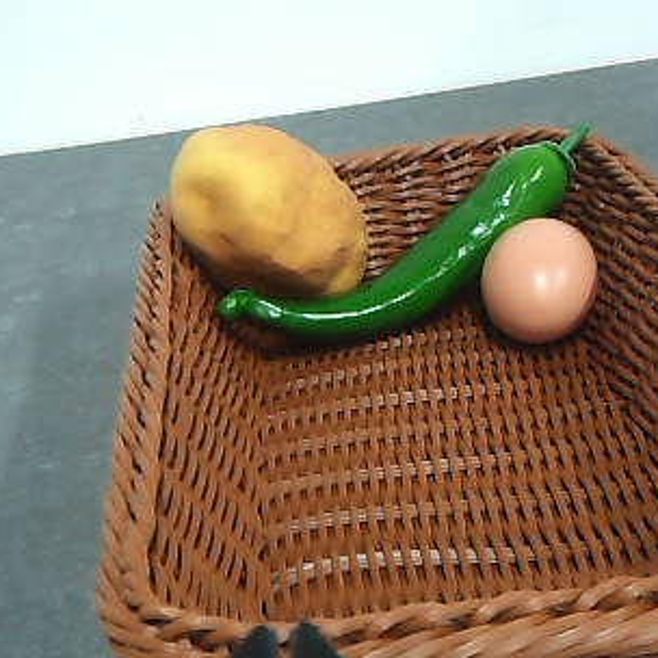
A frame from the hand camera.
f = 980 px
From this photo, how wide is the egg near 540,278? No need to be exact. Tell me briefly.
42 millimetres or so.

From this photo, how wide is the orange-yellow oval fruit near 267,211? No need to be exact. Tell me briefly.
77 millimetres or so.

Given the wicker basket near 529,611 and the green pepper near 431,265, return the one closer to the camera. Answer in a sentence.
The wicker basket is closer.

I want to know how far the orange-yellow oval fruit near 267,211 is from the egg near 540,278. No need to be exact. Tell me briefly.
Around 103 millimetres, point to point.

What depth would a depth sensor at the camera report for the orange-yellow oval fruit near 267,211? No need to be exact. Tell me briefly.
357 millimetres or so.

